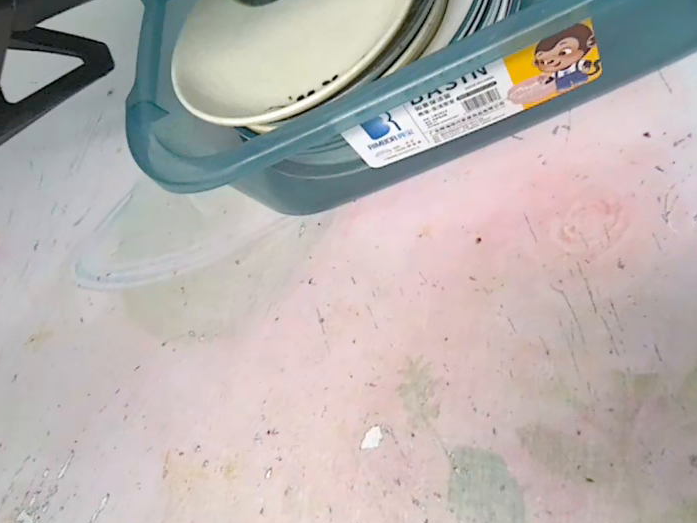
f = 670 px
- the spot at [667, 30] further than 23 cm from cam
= Yes.
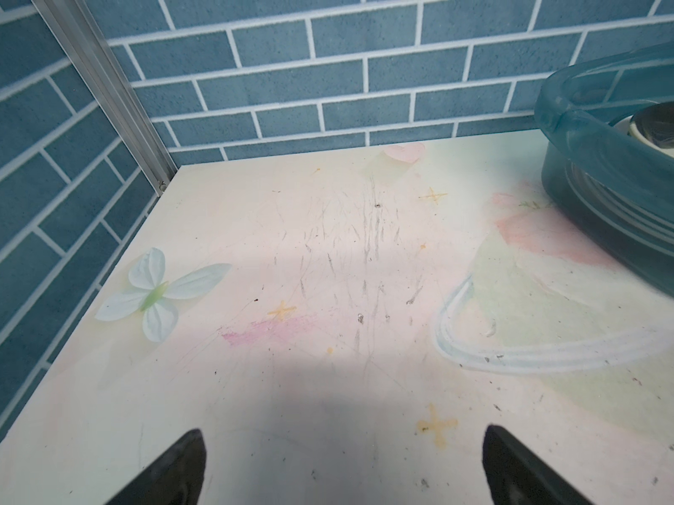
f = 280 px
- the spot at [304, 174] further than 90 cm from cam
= No.
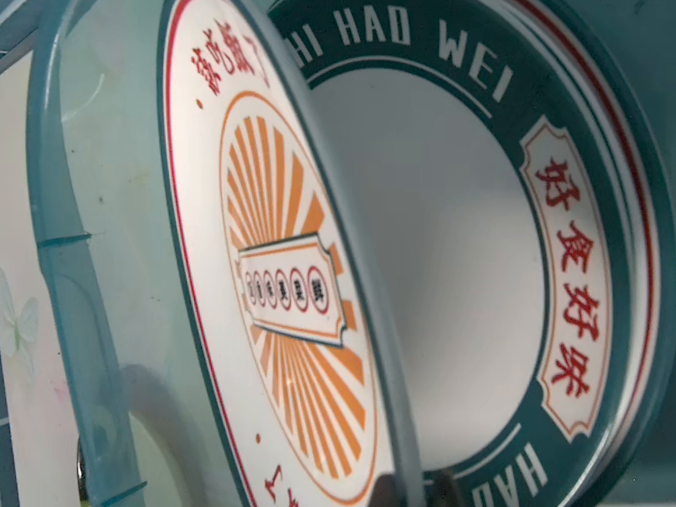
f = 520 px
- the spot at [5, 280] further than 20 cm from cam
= Yes.
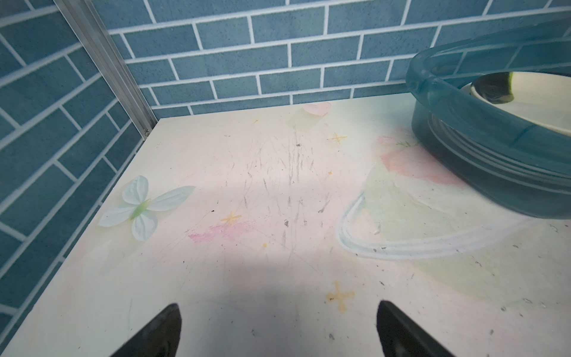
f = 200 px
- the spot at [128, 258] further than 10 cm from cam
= Yes.
